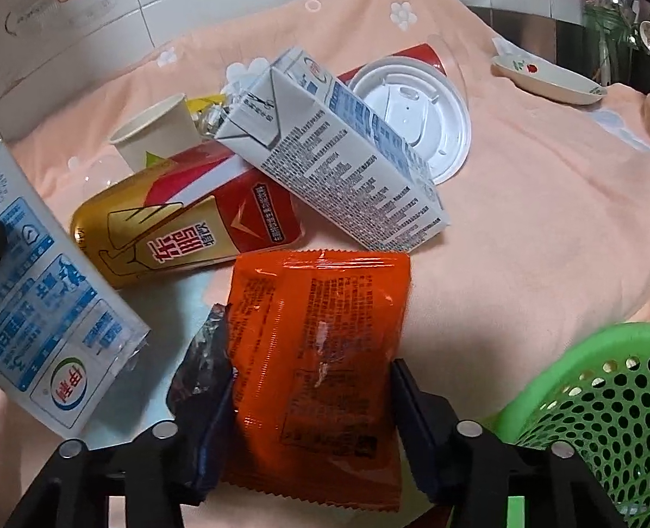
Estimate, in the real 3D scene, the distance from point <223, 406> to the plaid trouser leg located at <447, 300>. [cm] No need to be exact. I don't see any plaid trouser leg in this image.
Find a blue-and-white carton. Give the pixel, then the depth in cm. <342, 157>, 13 cm
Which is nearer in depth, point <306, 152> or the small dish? Of point <306, 152> and the small dish, the shallower in depth is point <306, 152>.
